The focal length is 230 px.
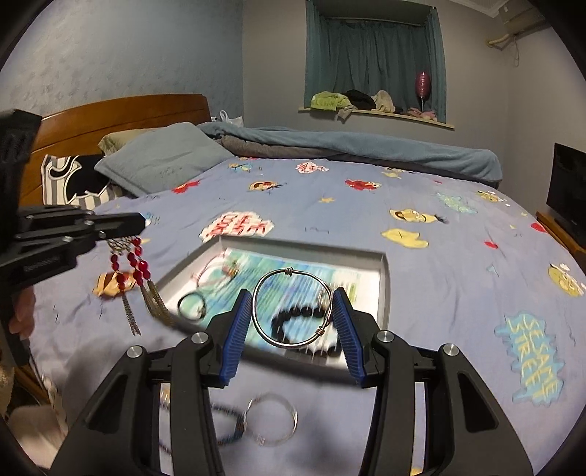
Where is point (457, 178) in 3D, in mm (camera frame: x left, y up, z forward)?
(-842, 308, 872)

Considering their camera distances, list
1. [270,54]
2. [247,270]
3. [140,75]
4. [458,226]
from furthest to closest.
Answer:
[270,54], [140,75], [458,226], [247,270]

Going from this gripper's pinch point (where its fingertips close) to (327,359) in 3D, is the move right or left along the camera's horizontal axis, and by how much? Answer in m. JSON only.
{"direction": "right", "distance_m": 0.036}

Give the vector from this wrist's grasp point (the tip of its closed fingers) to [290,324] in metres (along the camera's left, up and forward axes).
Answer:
(0.000, -0.063, 0.123)

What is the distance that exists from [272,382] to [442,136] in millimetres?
2427

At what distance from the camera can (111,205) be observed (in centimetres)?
63.6

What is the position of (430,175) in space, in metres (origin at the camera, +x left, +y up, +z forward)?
(-0.681, 0.314, 0.911)

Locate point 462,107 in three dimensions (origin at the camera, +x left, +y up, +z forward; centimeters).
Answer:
(-168.9, 129.4, 142.5)

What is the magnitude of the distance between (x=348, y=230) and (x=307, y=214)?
0.125 metres

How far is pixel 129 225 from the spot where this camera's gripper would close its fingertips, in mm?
129

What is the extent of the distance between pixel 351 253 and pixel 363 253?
0.019 meters

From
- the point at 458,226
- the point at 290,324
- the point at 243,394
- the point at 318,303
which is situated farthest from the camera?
the point at 458,226

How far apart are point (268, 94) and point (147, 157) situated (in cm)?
180.2

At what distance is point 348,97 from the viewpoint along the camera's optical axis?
6.400 feet

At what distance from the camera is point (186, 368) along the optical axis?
60mm

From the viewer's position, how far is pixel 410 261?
0.340 meters

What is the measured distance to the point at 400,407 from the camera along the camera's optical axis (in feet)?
0.135

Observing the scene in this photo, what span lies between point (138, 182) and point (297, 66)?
79.60 inches

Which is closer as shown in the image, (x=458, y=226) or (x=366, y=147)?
(x=458, y=226)

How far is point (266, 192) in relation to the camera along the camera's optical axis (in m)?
0.689

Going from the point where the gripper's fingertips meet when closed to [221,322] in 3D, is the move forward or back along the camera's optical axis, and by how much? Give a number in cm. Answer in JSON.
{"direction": "back", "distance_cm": 3.9}

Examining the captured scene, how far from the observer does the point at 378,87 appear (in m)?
2.093

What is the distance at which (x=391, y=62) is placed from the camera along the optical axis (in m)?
1.880

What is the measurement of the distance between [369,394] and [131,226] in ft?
0.800

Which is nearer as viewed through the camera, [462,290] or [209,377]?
[209,377]

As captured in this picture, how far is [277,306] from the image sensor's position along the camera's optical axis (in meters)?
0.281
